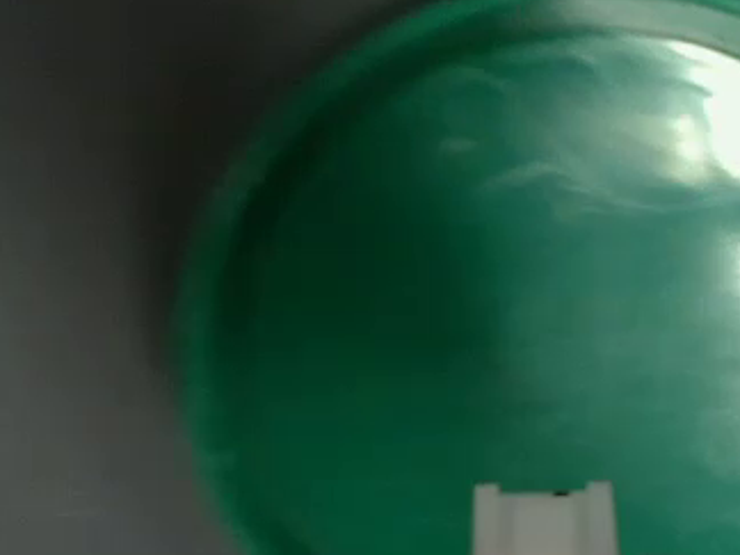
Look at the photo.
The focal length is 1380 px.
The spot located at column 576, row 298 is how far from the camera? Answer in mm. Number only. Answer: 143
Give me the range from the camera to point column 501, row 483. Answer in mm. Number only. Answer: 154
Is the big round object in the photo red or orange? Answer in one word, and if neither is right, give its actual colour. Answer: Green
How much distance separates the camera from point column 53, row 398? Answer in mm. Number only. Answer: 156
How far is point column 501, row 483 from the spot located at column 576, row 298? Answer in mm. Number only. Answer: 24
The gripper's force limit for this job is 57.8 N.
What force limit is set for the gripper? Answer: The gripper's force limit is 57.8 N.
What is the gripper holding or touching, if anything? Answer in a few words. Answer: Nothing that can be seen
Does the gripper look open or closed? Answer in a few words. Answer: Can't tell from this view
